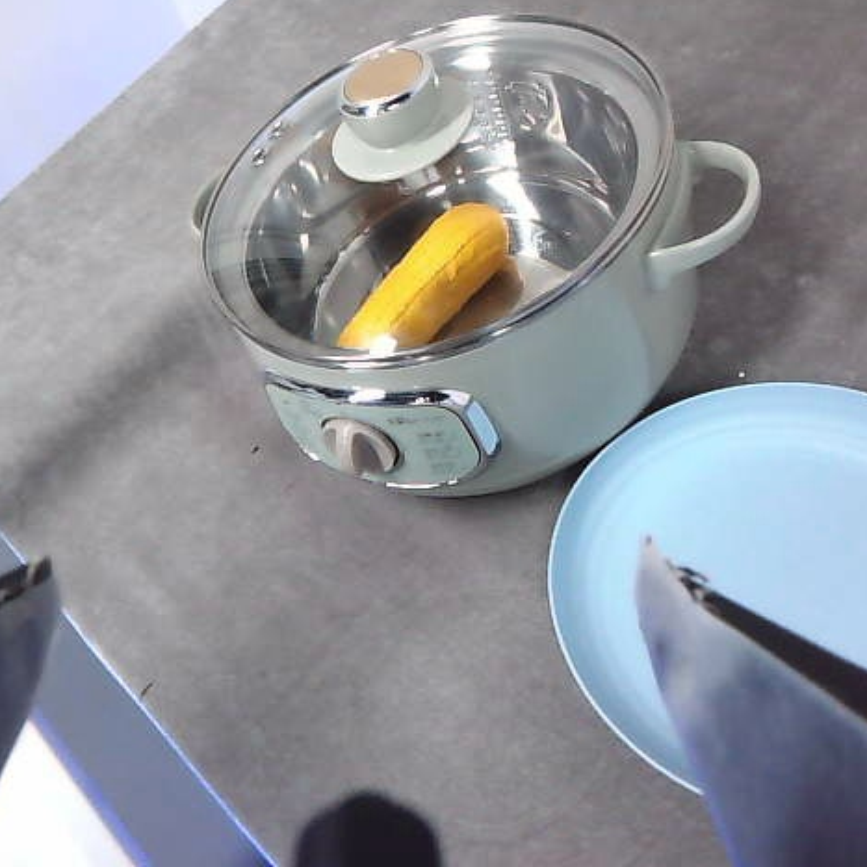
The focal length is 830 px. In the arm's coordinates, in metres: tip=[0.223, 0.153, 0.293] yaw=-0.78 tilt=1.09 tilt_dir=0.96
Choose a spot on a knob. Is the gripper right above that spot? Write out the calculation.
Knob: at (400, 104)
Spot straight below the gripper: below the image
Gap right in the image ≈ -0.006 m
Gap up in the image ≈ 0.284 m
Image right, in the arm's axes = (cos(yaw), sin(yaw)) = (cos(-0.78), sin(-0.78)) = (0.711, -0.703)
Image up, in the arm's axes = (-sin(yaw), cos(yaw)) = (0.703, 0.711)
Move = gap right * image right + gap up * image up = -0.006 * (0.711, -0.703) + 0.284 * (0.703, 0.711) = (0.195, 0.206) m
Target = tip + move = (0.223, 0.153) + (0.195, 0.206) = (0.418, 0.359) m
Distance to move = sqrt(0.195^2 + 0.206^2) = 0.284 m
Lined up (within 0.02 m)? 0.284 >= 0.02, so no
